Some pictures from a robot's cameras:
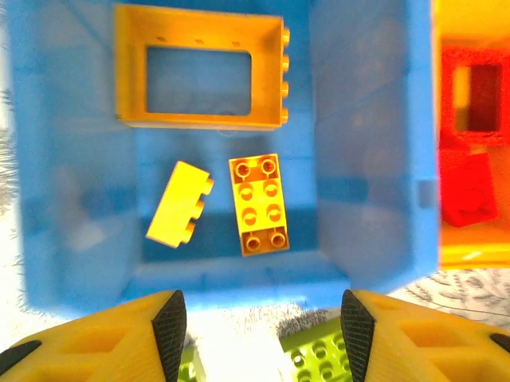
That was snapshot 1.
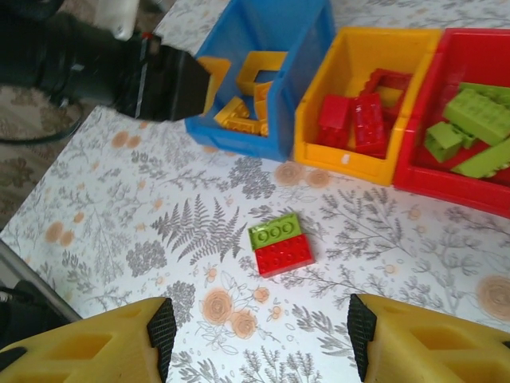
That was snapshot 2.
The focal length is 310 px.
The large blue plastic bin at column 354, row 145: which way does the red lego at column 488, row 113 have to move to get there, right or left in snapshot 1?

Left.

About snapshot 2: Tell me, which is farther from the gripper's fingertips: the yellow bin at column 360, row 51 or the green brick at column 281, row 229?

The yellow bin.

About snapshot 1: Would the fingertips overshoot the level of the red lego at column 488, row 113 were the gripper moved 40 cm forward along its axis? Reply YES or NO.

YES.

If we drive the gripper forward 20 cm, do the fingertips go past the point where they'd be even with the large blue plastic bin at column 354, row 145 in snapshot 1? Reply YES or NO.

YES.

